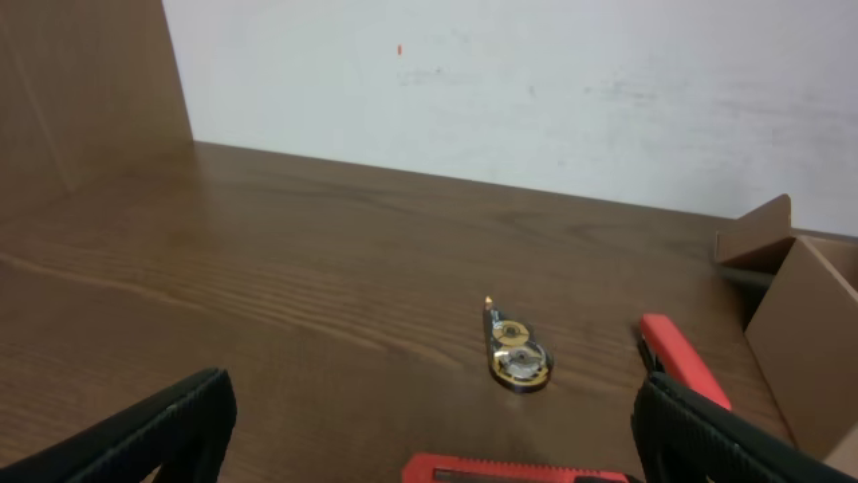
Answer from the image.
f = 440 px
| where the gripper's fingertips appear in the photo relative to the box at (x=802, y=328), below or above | below |
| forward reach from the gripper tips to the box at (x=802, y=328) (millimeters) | 174 |
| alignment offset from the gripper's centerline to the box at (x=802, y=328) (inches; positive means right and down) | (10.2, 4.5) |
